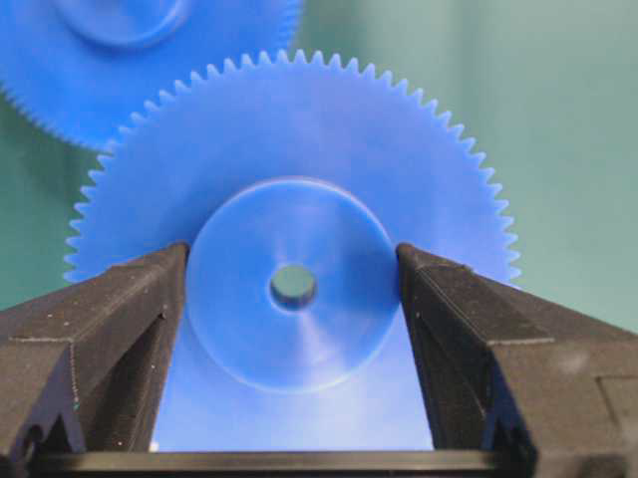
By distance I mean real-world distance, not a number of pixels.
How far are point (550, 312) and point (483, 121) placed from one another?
24.2 centimetres

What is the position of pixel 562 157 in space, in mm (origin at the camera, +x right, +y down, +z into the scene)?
(133, -40, 331)

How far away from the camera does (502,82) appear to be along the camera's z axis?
335 mm

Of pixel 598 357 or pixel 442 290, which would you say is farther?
pixel 442 290

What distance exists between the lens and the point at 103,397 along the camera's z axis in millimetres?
129

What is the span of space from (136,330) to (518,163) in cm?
25.3

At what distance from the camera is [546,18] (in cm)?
33.6

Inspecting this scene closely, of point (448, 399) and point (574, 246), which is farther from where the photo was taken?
point (574, 246)

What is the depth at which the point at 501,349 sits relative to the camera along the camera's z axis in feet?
0.319

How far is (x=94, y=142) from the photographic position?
0.994ft

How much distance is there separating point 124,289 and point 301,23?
0.251m

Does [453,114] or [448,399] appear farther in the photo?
[453,114]

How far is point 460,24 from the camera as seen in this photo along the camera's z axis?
338 mm

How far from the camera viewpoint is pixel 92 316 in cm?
11.1

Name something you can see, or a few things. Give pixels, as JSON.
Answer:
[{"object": "small gear", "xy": [298, 148]}]

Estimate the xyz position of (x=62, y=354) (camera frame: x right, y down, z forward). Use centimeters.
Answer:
(-3.8, 1.9, 9.8)

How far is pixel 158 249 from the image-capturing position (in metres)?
0.169

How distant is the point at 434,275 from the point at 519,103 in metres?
0.231
